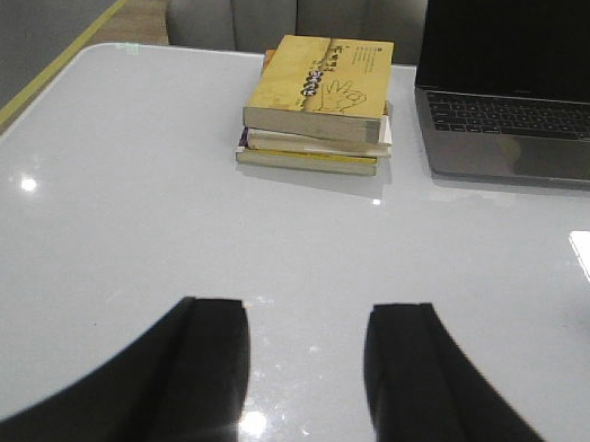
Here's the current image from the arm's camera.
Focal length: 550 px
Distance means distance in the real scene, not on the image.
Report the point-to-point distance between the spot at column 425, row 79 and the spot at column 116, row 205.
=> 44.7 cm.
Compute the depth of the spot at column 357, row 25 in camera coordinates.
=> 107.1 cm.
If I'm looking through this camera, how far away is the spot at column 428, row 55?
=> 73.6 cm.
